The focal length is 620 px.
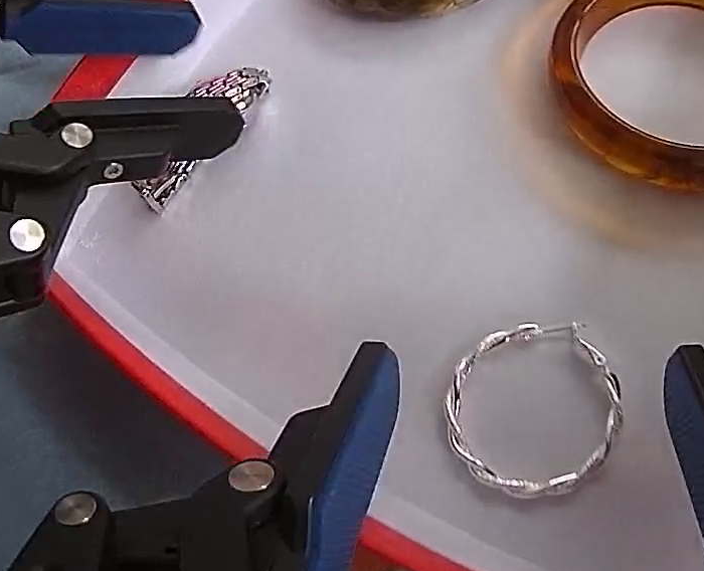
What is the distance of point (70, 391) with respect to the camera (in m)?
0.164

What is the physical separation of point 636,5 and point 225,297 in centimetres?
14.5

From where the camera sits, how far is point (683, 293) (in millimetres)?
131

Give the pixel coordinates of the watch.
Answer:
(230, 96)

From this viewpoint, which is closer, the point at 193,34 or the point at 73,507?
the point at 73,507

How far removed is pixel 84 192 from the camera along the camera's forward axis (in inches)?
4.99

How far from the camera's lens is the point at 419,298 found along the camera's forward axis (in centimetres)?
15.1

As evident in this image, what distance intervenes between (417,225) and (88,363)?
102mm

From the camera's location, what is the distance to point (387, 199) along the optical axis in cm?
16.2

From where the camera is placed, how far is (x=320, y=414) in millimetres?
100

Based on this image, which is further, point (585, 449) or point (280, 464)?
point (585, 449)

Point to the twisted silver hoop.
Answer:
(462, 441)

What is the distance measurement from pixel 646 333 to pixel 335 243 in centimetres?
8.1

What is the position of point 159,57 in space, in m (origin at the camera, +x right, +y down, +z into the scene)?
(-0.066, -0.069, 0.184)

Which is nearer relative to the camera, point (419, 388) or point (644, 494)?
point (644, 494)

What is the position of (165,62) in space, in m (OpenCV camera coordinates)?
(-0.064, -0.068, 0.187)

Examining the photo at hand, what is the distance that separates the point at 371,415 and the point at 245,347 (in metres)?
0.062

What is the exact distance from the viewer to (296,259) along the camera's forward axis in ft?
0.536

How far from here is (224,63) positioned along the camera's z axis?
0.192 metres
